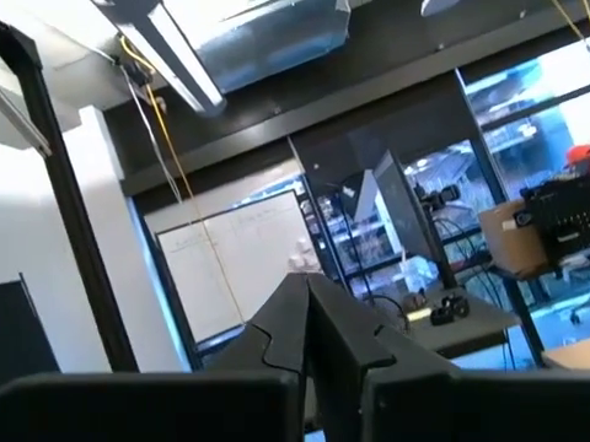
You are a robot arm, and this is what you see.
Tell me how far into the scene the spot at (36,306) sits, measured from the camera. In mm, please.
2604

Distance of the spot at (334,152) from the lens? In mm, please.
3421

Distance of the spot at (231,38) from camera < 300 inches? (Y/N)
Y

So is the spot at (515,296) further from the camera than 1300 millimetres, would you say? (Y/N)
Y

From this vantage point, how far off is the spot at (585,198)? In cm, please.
224.7

